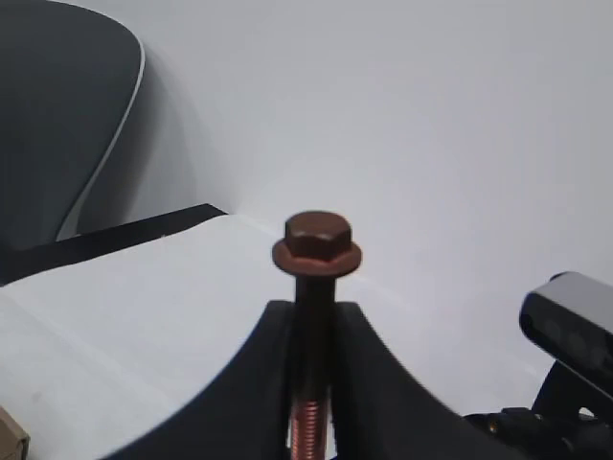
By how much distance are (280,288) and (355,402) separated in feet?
1.862

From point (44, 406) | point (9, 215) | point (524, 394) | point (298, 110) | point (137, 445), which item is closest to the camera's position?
point (137, 445)

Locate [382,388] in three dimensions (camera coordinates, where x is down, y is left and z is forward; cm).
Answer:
(2.9, -1.2, 7.8)

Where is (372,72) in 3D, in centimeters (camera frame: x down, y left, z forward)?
(-18.9, -8.9, 65.2)

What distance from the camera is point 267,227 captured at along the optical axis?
2.619 ft

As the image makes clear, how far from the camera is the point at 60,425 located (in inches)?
14.81

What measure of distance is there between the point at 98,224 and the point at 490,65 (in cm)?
83.1

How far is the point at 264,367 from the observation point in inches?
3.31

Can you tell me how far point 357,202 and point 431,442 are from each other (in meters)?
0.648

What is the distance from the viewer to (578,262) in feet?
1.864

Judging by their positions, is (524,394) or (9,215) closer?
(524,394)

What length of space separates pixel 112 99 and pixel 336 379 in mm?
818

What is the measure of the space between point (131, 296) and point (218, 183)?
33.0 centimetres

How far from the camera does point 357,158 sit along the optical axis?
2.268ft

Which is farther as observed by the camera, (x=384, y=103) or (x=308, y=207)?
(x=308, y=207)

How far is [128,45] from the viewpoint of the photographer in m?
0.829

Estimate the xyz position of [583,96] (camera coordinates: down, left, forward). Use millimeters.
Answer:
(-125, -306, 529)

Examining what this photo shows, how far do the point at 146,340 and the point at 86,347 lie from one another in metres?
0.055

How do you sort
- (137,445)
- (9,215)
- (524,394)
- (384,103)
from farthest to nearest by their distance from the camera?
(9,215), (384,103), (524,394), (137,445)

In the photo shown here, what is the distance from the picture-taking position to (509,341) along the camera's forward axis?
634mm

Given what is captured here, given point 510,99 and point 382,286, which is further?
point 382,286

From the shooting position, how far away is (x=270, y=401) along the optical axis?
7.4 centimetres

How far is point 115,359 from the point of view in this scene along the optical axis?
17.83 inches
